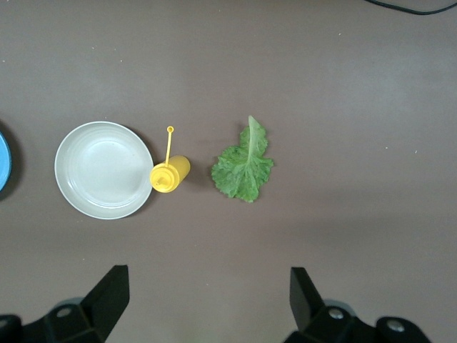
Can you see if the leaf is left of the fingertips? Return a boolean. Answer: false
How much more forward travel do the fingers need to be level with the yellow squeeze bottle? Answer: 263mm
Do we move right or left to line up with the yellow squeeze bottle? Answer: left
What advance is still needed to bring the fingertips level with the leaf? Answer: 395mm
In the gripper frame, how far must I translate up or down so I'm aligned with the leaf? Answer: up: 20mm
